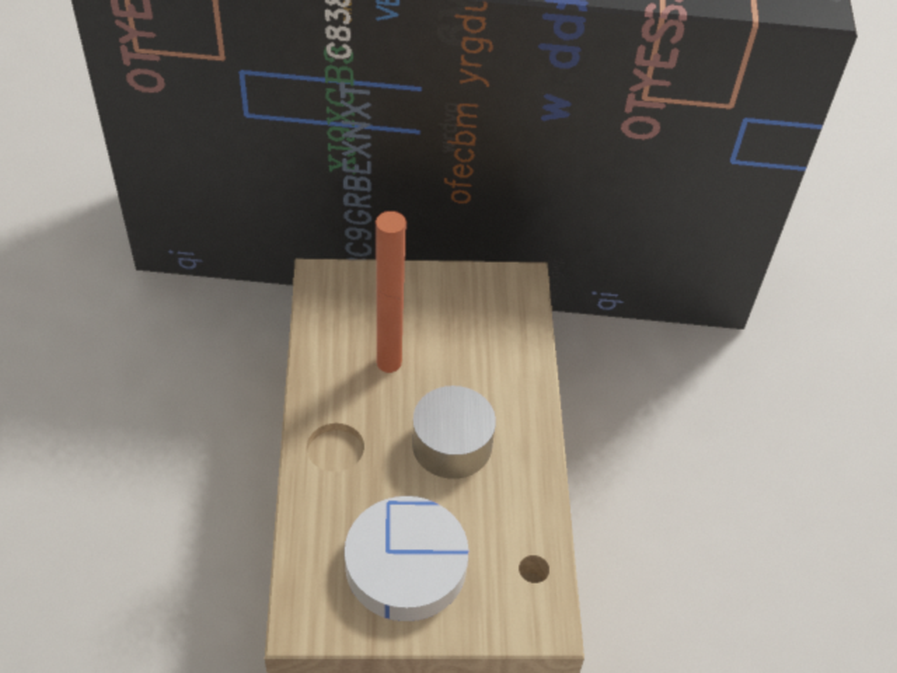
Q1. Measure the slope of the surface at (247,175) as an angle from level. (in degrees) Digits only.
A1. 90

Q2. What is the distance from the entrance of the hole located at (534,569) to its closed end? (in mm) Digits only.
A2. 8

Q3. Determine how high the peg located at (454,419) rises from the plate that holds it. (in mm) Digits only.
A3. 10

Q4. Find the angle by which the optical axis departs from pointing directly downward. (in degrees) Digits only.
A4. 38

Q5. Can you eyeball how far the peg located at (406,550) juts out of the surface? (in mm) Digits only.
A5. 6

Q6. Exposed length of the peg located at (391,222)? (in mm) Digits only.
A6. 47

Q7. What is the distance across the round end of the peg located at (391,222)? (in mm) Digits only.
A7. 6

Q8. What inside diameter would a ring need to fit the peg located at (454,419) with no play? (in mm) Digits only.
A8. 18

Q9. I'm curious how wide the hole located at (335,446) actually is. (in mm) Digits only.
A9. 13

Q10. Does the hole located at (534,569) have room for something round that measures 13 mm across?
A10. No

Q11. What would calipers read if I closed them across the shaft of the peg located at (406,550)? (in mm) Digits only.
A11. 25

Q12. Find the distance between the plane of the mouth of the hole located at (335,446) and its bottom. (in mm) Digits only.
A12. 3

